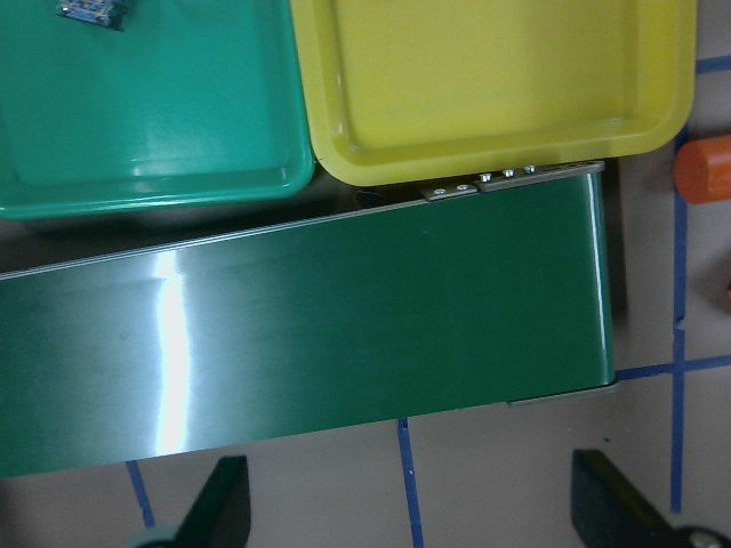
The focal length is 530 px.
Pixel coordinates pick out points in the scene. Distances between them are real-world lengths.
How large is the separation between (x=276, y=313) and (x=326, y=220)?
7.2 cm

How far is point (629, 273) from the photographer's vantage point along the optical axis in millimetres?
426

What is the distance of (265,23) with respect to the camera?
372 mm

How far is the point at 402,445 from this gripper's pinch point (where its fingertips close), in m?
0.321

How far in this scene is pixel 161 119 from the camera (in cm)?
39.1

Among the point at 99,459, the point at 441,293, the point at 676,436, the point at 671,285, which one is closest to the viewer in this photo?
the point at 441,293

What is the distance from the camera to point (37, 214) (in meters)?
0.382

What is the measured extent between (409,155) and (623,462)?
0.335m

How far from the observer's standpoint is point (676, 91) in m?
0.362

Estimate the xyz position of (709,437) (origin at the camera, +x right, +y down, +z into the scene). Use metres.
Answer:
(0.303, 0.145, 0.468)

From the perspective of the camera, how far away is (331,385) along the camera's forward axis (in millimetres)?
374

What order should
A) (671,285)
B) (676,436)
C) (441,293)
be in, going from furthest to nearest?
(676,436), (671,285), (441,293)

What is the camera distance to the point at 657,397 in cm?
45.7

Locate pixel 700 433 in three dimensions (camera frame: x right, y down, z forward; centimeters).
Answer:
(29.4, 14.1, 46.6)

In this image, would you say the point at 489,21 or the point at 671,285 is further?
the point at 671,285

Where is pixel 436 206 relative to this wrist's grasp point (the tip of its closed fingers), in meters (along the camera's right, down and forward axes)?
(0.033, -0.101, 0.182)

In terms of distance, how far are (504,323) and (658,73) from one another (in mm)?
206

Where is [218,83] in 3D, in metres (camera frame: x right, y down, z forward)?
(-0.108, -0.138, 0.384)

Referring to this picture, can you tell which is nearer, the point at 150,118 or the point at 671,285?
the point at 150,118

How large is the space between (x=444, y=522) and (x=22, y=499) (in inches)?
15.26

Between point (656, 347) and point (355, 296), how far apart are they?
0.268 meters

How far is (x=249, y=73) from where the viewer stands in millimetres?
382

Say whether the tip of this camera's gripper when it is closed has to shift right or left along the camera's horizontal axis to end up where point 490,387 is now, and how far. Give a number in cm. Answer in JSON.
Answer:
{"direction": "right", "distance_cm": 7.5}

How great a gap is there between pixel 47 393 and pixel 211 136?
217mm

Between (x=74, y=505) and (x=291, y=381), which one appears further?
(x=74, y=505)

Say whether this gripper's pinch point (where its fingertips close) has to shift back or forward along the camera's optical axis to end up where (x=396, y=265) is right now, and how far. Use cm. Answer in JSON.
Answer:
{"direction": "forward", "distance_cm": 19.2}

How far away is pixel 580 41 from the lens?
37.7 cm
